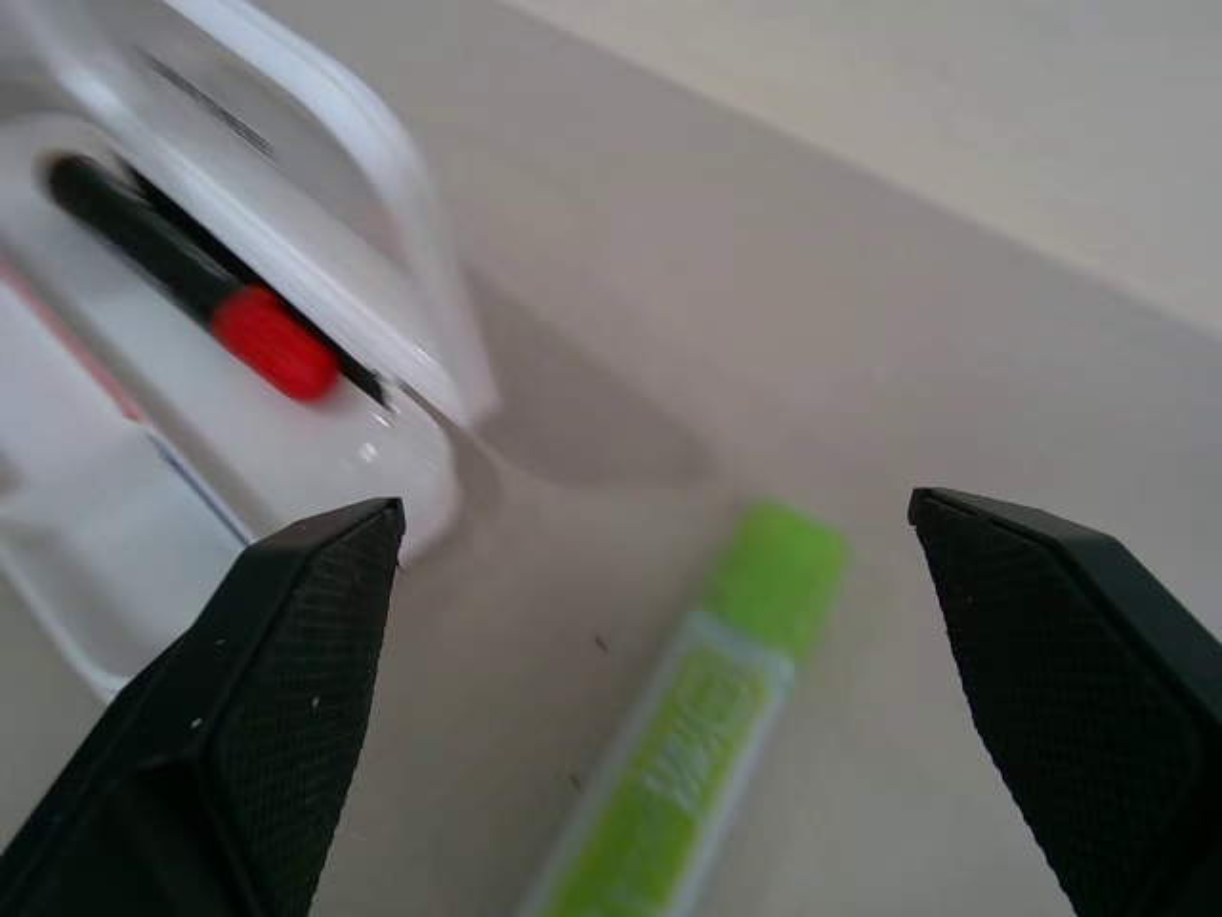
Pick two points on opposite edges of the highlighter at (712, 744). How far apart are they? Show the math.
True size ≈ 2.7 cm
Edge pixels: (638, 703), (753, 768)
Apparent size = sqrt((753 - 638)^2 + (768 - 703)^2) = 132 px
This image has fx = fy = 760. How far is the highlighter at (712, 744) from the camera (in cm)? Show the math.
Depth = focal length * true size / apparent size = 760 * 2.7 / 132 = 15.5 cm
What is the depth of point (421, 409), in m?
0.203
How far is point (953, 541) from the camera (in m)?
0.092
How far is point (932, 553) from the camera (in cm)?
9.8
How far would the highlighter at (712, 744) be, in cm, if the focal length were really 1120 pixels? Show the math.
Depth = focal length * true size / apparent size = 1120 * 2.7 / 132 = 22.9 cm
